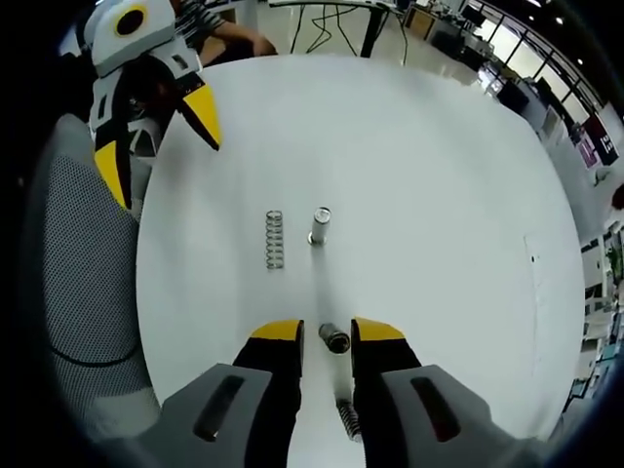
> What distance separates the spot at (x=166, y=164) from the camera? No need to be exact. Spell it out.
twenty-one centimetres
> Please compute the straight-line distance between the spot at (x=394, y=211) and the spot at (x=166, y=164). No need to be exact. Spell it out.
twenty-nine centimetres
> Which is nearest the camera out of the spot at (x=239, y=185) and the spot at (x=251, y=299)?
the spot at (x=251, y=299)
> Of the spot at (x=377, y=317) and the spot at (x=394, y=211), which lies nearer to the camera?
the spot at (x=377, y=317)
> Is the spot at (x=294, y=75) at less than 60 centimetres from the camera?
yes
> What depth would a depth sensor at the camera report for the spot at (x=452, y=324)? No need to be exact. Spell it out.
eighteen centimetres
